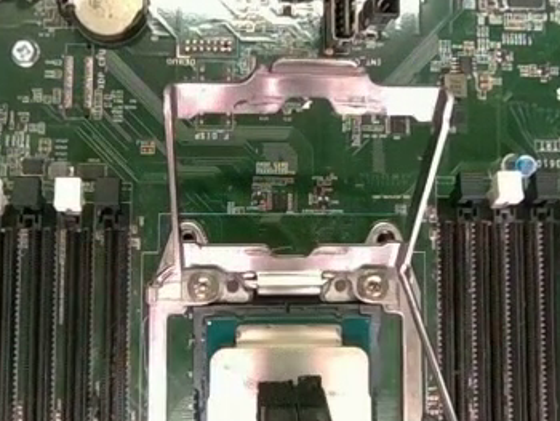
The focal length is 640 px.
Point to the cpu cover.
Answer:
[309, 90]

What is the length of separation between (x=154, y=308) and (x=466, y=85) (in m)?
0.110

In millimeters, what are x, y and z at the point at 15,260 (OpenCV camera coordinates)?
(-72, 13, 171)

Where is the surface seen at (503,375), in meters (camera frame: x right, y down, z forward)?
(0.062, 0.045, 0.184)

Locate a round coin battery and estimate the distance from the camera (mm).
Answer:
[108, 4], 170 mm

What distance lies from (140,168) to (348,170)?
59mm

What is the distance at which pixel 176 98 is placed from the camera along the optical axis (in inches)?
5.12

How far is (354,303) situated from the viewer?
17.8 cm

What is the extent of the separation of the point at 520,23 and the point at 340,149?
67 millimetres

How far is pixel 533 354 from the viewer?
18.4 centimetres

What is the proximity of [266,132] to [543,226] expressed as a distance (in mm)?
82

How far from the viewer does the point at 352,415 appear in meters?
0.174

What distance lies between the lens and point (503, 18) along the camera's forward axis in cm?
18.7

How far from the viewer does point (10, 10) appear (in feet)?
0.568

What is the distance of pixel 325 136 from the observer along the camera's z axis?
0.182 m

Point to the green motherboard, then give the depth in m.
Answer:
[514, 77], 0.187 m

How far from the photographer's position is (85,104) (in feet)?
0.576
